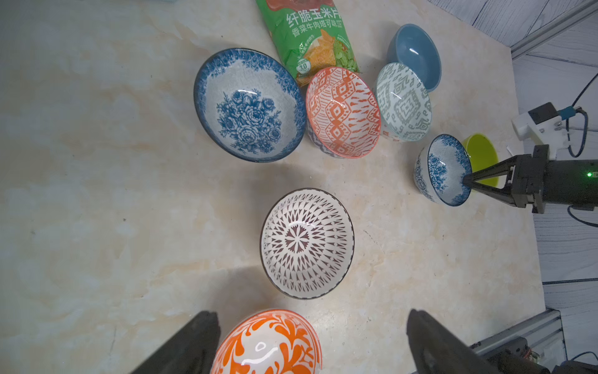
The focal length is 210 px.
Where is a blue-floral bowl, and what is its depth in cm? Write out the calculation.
Pixel: (442, 168)
Opposite edges: (413, 168), (472, 171)
Size in pixels = √((472 − 413)² + (171 − 168)²) = 59 px
True size ≈ 10.8 cm
Distance = focal length × true size / size in pixels = 210 × 10.8 / 59 = 38.4 cm
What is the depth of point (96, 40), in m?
0.22
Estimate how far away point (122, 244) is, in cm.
21.0
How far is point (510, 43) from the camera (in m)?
0.62
